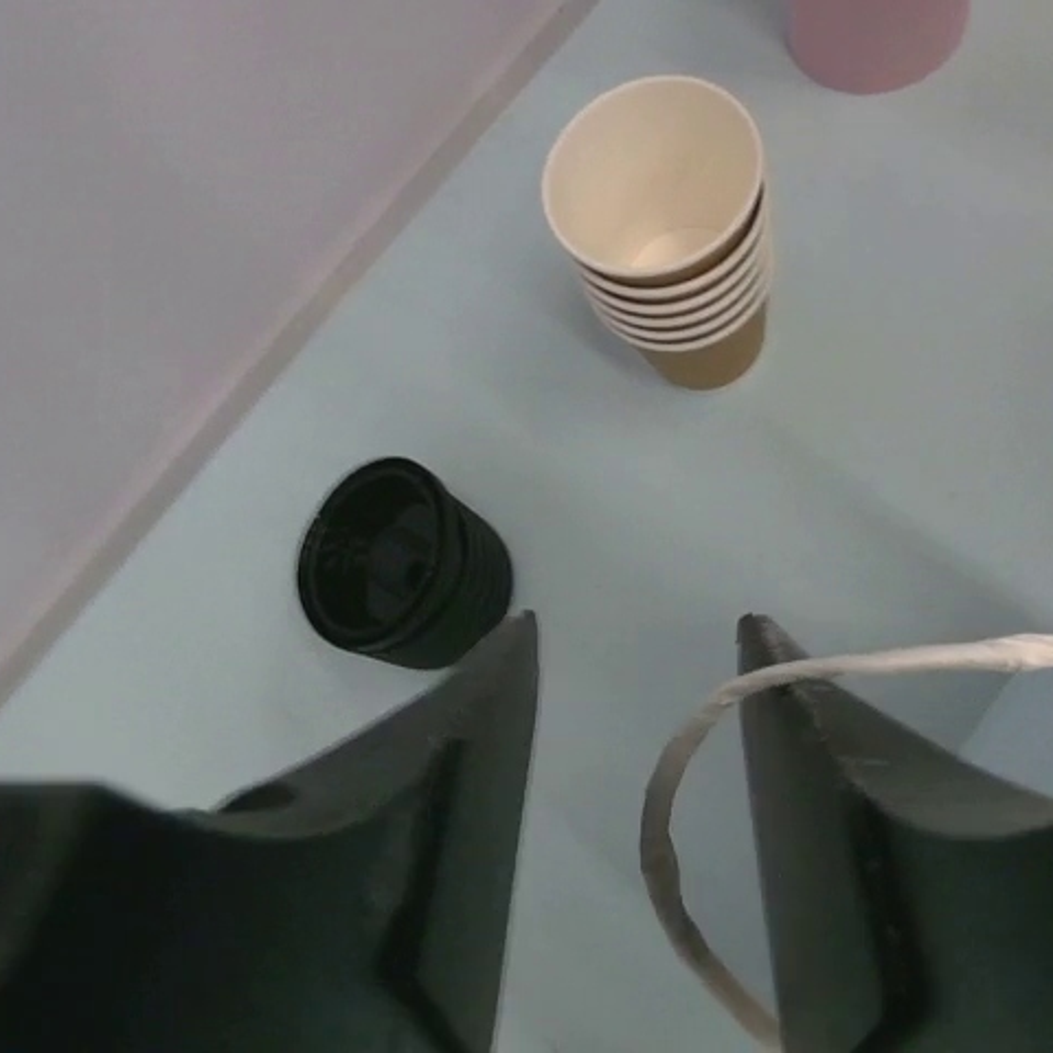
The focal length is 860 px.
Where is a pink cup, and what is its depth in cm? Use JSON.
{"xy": [861, 44], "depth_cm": 46.1}
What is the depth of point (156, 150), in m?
0.42
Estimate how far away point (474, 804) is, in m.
0.09
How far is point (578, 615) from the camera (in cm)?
45.8
